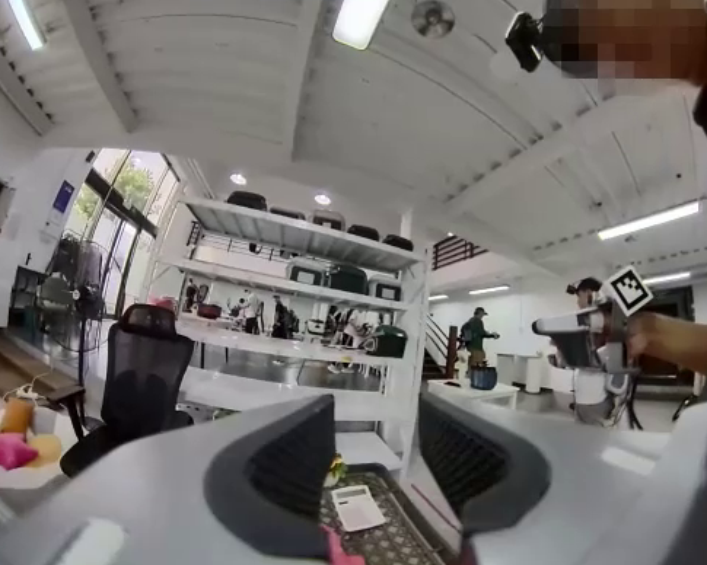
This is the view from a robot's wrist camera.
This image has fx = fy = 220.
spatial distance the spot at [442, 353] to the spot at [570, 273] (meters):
3.65
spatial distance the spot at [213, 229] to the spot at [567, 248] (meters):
4.77
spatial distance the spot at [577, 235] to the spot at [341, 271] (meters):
3.67
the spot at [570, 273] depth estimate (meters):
3.43
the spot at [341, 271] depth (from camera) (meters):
1.72
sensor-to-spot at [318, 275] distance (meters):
1.70
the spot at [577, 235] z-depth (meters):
2.36
